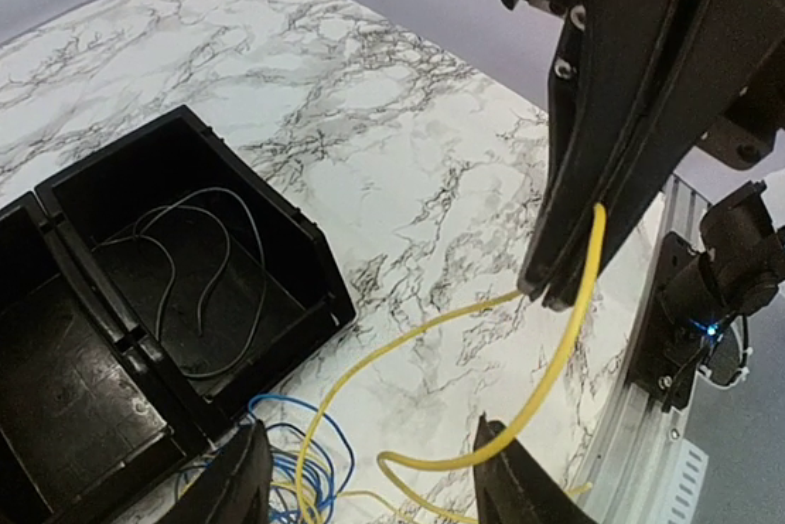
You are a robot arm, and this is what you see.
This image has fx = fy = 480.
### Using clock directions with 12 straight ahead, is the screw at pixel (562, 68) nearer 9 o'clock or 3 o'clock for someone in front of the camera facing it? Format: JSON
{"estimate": "9 o'clock"}

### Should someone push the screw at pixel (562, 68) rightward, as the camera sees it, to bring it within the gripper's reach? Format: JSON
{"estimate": "no"}

